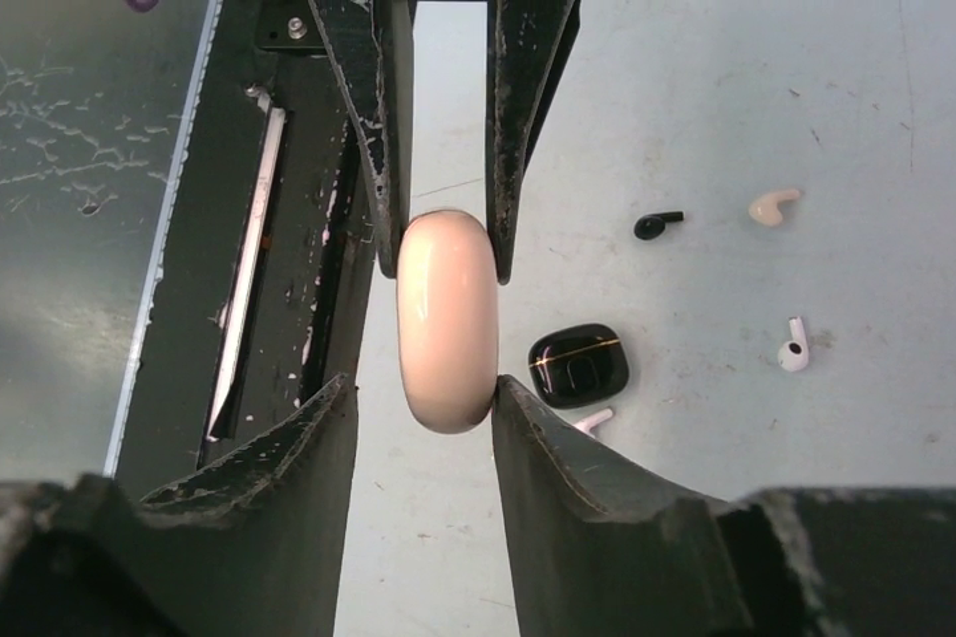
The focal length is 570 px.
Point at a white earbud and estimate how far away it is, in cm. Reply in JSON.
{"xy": [794, 345], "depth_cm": 31.1}
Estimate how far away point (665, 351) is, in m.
0.33
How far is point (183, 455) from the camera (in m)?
0.37
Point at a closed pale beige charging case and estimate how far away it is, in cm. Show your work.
Position in the image: (448, 320)
Edges: (444, 210), (450, 433)
Size in the image = √((450 - 444)² + (433 - 210)²) = 223 px
Real size ≈ 5.0 cm
Distance = focal length × real size / size in the image = 570 × 5.0 / 223 = 12.8 cm
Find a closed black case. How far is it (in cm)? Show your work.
Position in the image: (575, 362)
Edges: (533, 379), (624, 353)
Size in the image = √((624 - 533)² + (379 - 353)²) = 95 px
Real size ≈ 5.2 cm
Distance = focal length × real size / size in the image = 570 × 5.2 / 95 = 31.2 cm
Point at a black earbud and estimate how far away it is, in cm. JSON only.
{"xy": [656, 223], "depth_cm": 33.6}
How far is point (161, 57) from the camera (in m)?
0.43
